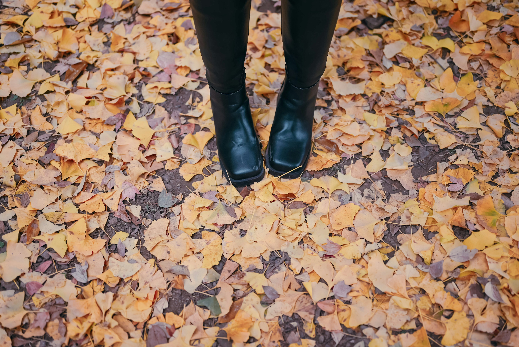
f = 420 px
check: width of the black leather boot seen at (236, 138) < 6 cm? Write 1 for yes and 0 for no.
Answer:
0
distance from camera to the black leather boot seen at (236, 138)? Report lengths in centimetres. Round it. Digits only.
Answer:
88
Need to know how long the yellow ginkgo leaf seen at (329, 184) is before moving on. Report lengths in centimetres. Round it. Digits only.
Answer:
8
